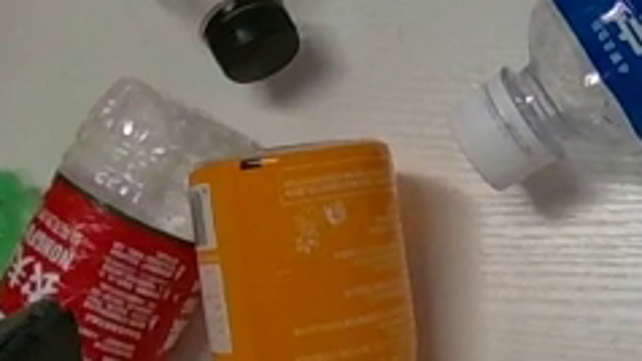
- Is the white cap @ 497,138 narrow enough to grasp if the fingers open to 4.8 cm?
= Yes.
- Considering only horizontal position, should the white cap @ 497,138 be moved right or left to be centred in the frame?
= left
